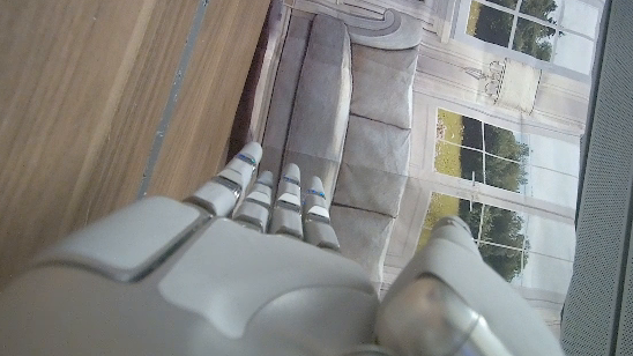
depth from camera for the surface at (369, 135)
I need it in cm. Depth: 56.2 centimeters.
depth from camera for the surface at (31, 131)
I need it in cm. Depth: 15.6 centimeters.
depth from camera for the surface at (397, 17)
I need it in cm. Depth: 60.4 centimeters.
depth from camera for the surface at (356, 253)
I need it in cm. Depth: 58.5 centimeters.
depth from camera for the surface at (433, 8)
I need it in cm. Depth: 61.1 centimeters.
